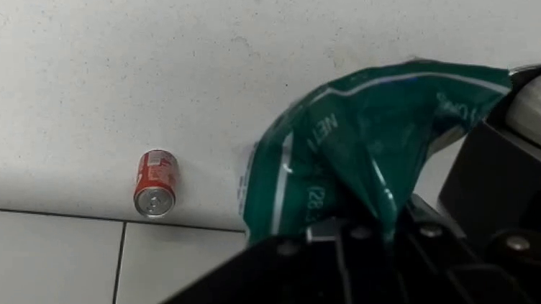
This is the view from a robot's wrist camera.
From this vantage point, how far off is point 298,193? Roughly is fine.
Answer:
Around 6 in.
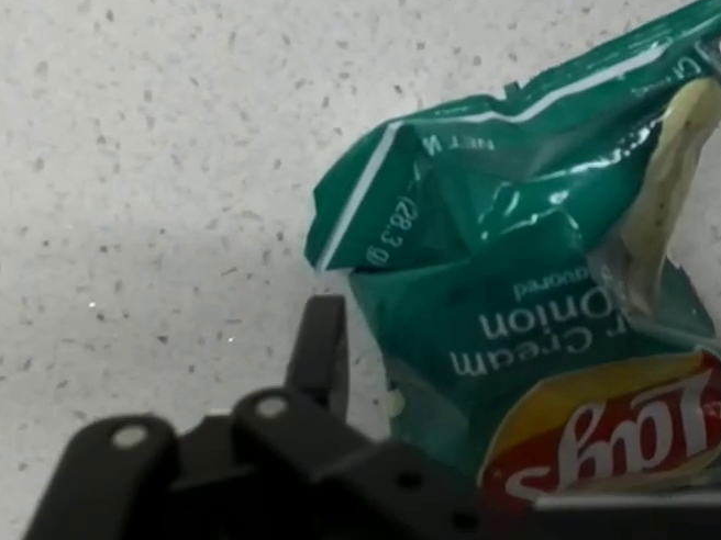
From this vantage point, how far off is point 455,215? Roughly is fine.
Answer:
Around 6 in.
